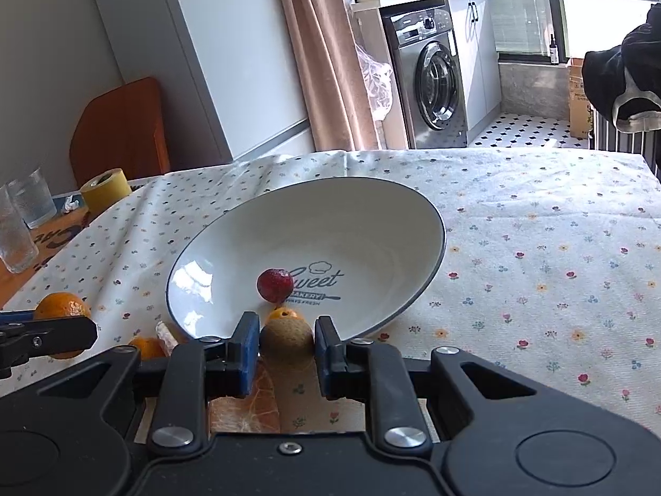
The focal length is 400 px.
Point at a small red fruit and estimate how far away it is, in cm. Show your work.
Position in the image: (273, 283)
Edge pixels: (262, 297), (287, 272)
Size in pixels = √((287 − 262)² + (297 − 272)²) = 35 px
True size ≈ 2.6 cm
Distance = focal length × true size ÷ size in pixels = 400 × 2.6 ÷ 35 = 29.7 cm
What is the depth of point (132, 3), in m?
1.02
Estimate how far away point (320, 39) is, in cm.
114.6
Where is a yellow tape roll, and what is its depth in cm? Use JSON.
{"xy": [108, 187], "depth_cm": 57.6}
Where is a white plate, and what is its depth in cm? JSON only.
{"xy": [359, 244], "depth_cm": 31.9}
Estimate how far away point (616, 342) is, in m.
0.17
